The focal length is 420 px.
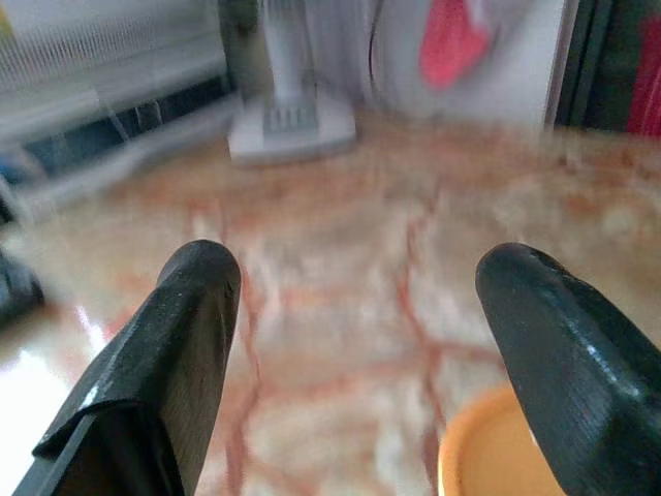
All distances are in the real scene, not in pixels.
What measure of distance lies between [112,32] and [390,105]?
0.56 meters

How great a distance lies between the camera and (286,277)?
45.6 cm

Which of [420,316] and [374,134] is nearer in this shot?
[420,316]

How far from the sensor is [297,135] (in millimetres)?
706

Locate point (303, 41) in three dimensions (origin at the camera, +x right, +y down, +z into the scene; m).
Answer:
(-0.060, -0.408, 0.831)

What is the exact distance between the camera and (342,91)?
0.94m

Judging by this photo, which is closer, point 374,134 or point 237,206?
point 237,206

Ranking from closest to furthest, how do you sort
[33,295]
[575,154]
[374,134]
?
[33,295]
[575,154]
[374,134]

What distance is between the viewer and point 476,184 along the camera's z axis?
56.6cm

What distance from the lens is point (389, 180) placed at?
1.990ft

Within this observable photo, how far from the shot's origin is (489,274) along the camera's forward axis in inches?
3.88

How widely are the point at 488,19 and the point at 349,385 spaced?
661 mm

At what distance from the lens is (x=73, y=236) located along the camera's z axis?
0.59 metres

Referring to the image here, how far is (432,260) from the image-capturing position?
44.7 cm

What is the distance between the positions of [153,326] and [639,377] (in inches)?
2.83

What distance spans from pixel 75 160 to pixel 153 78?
0.24 meters

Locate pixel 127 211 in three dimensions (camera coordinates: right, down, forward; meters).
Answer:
(-0.316, -0.052, 0.636)

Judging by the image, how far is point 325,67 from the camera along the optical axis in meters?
0.93

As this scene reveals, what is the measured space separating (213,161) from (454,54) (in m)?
0.48

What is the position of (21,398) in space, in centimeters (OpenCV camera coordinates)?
(-27.4, 13.5, 36.3)

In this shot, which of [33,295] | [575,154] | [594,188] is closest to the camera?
[33,295]

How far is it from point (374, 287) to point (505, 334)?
0.33 m

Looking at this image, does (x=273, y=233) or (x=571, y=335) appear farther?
(x=273, y=233)
